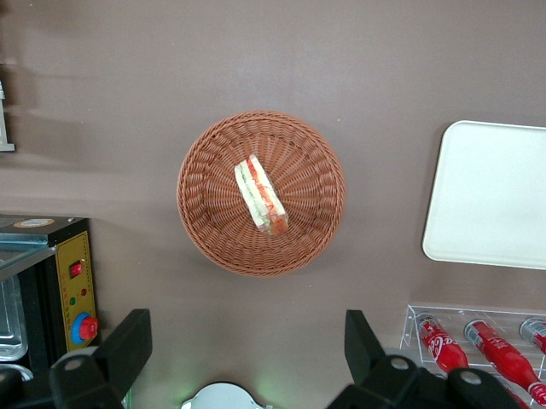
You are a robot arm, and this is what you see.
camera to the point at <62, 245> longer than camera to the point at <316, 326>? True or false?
false
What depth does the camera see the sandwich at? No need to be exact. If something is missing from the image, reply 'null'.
53 centimeters
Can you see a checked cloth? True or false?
false
